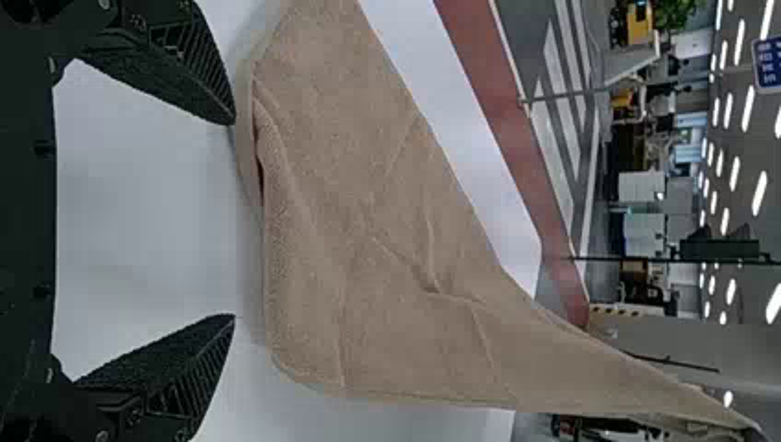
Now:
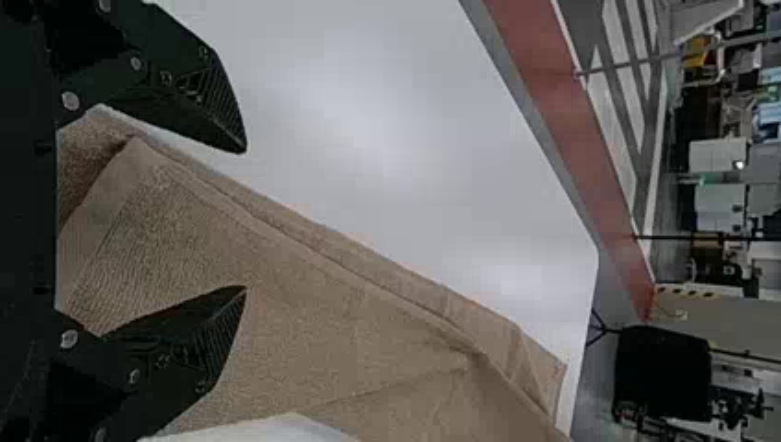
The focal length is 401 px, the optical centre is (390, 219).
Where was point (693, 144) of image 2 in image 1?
[621, 175]
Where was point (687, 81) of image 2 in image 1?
[616, 119]
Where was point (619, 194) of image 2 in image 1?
[559, 215]
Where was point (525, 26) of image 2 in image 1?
[476, 52]
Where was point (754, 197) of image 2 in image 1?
[672, 226]
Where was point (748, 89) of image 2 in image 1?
[665, 130]
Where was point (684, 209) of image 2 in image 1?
[614, 234]
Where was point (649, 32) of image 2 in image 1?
[584, 71]
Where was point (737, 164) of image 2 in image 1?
[658, 195]
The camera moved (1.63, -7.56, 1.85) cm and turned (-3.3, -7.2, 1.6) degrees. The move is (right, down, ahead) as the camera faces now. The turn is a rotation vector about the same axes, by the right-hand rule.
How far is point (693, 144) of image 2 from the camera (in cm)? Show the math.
Match in image 1: (621, 175)
Lens distortion: small
Without the rotation = (621, 175) rotated by (3.3, 7.2, -1.6) degrees = (694, 139)
Disparity in y = 139 - 144 = -5 px, too small to triangulate
Depth by eye ≈ 703.1 cm
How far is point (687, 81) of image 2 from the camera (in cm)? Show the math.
Match in image 1: (616, 119)
Lens distortion: small
Without the rotation = (616, 119) rotated by (3.3, 7.2, -1.6) degrees = (689, 77)
Disparity in y = 77 - 81 = -4 px, too small to triangulate
Depth by eye ≈ 734.3 cm
